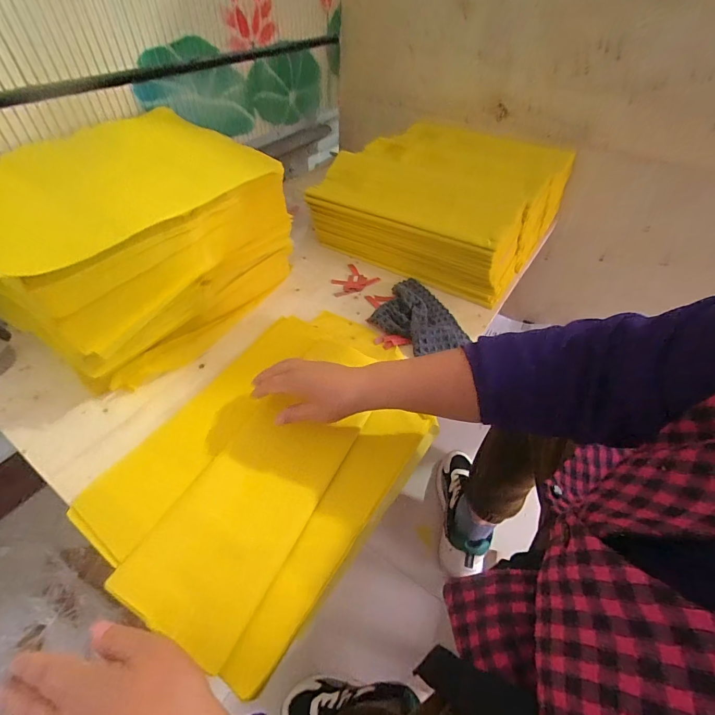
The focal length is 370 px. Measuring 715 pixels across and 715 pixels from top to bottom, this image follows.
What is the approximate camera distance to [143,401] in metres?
0.497

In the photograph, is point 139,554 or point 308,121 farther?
point 308,121

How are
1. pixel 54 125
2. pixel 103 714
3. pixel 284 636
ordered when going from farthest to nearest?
1. pixel 54 125
2. pixel 284 636
3. pixel 103 714

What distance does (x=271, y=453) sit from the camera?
1.371 feet

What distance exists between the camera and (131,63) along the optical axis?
581mm

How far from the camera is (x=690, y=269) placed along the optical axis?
2.697 feet

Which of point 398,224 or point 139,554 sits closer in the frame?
point 139,554

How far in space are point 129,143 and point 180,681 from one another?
2.220 ft

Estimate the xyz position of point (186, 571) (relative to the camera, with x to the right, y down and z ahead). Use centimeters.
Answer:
(-15.8, 19.8, 34.1)

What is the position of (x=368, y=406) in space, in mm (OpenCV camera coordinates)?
(11, 50, 383)

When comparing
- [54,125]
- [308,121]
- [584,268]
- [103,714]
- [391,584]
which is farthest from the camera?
[308,121]

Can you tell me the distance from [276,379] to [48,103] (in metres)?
0.521

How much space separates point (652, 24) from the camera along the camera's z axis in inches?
26.84

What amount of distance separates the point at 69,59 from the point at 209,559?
682 millimetres

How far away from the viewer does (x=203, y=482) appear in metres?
0.401

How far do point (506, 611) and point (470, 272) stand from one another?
470 millimetres

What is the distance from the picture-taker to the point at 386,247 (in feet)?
2.197

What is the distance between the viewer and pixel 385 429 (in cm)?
45.6

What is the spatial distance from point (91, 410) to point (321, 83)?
917 mm

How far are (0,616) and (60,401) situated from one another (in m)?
0.484

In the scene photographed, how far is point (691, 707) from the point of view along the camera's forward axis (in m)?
0.157

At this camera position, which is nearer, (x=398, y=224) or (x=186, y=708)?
(x=186, y=708)

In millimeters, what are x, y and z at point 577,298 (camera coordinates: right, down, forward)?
(559, -149, 940)
